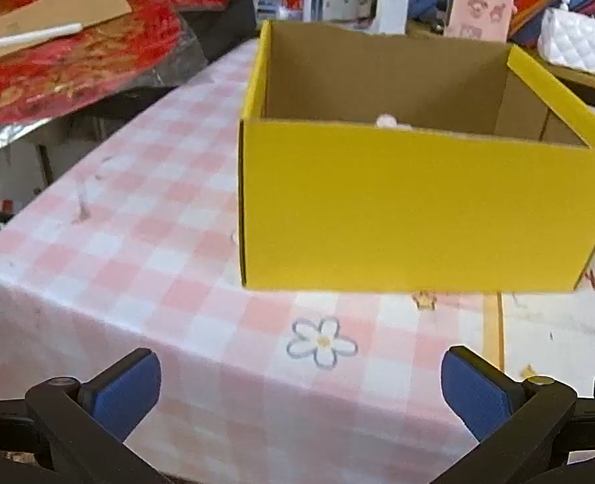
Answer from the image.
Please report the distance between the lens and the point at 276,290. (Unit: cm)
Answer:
31.2
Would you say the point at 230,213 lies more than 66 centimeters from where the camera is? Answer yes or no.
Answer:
No
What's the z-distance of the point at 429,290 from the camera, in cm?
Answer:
31.4
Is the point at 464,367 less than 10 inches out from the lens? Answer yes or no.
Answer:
Yes
